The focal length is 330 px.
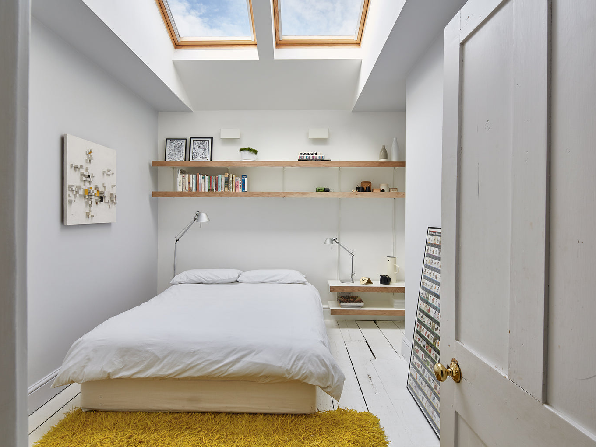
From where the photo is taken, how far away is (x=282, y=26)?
297cm

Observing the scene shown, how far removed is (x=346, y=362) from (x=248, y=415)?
1.01 meters

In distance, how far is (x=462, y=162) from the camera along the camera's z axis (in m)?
0.92

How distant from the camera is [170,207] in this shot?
3.89m

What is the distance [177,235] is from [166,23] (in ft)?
7.12

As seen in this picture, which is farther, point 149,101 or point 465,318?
point 149,101

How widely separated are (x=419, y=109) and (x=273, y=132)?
1853 millimetres

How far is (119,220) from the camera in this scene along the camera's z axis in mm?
3021

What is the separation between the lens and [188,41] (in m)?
3.16

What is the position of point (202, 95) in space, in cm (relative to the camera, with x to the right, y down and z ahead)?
(-107, -142, 364)

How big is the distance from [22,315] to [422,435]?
6.68 feet

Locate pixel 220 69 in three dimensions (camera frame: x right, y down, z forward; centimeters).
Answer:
(-77, -153, 326)

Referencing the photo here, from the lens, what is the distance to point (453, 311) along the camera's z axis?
961 millimetres

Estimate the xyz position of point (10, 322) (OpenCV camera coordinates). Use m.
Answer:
(-0.28, 0.09, 0.31)

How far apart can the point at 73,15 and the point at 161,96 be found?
1371 mm

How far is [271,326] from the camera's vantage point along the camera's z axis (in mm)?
2094

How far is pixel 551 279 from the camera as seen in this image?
2.08ft

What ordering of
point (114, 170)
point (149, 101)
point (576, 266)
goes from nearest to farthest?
1. point (576, 266)
2. point (114, 170)
3. point (149, 101)

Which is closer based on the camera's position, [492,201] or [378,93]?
[492,201]

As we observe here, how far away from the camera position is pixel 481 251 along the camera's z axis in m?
0.84

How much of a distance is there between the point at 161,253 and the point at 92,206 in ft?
4.72

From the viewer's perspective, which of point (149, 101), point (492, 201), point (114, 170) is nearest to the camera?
point (492, 201)
